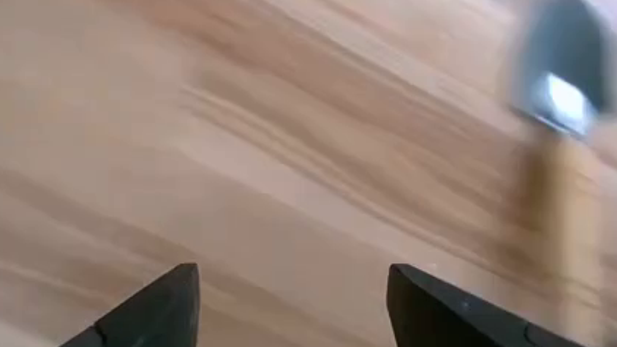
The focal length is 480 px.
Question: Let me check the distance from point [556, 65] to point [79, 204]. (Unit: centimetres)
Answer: 23.6

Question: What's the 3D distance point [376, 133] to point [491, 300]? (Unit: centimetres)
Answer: 9.4

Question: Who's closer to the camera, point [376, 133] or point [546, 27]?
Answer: point [376, 133]

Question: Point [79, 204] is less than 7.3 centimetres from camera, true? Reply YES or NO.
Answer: NO

